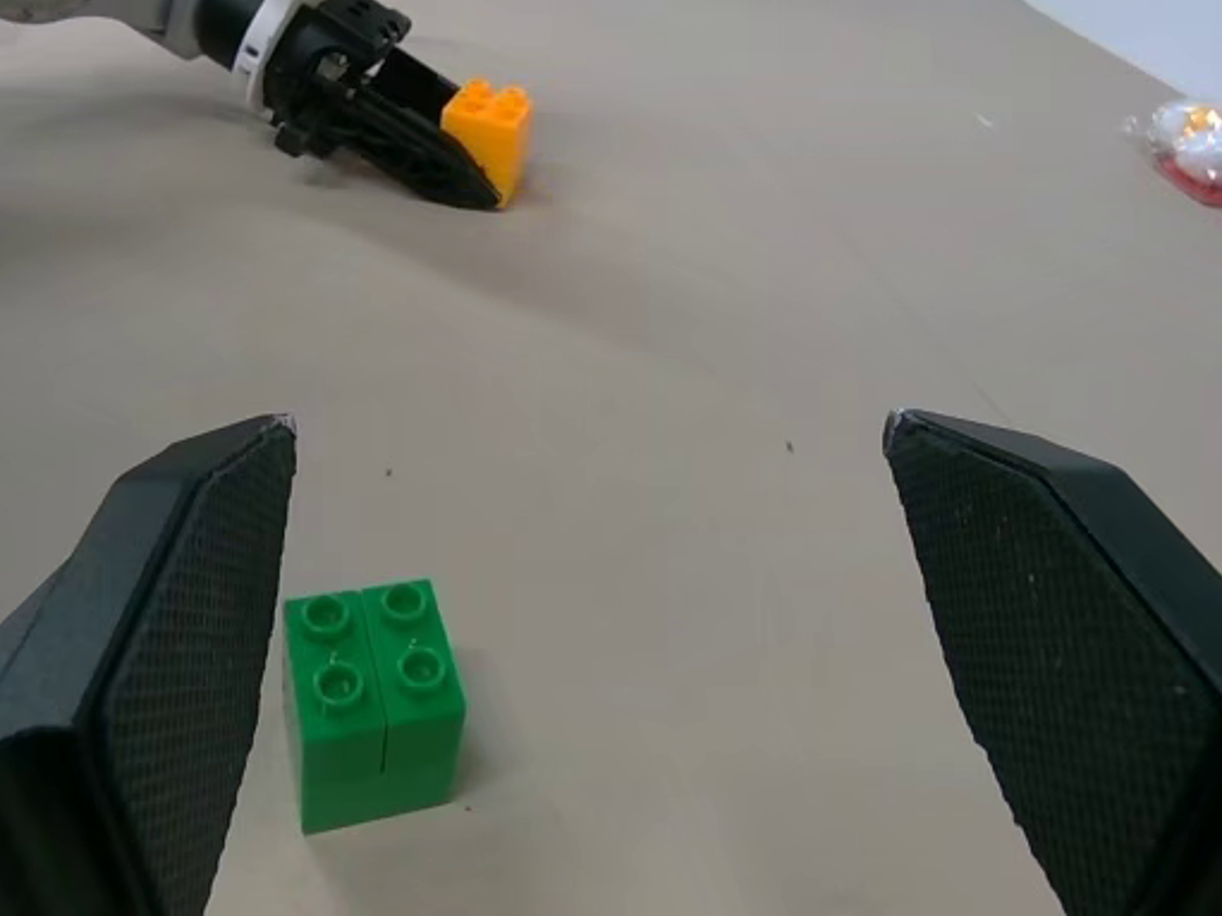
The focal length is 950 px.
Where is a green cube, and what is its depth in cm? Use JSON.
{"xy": [374, 737], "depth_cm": 16.7}
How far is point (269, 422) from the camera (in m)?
0.094
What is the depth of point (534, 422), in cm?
28.3
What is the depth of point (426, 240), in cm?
35.8
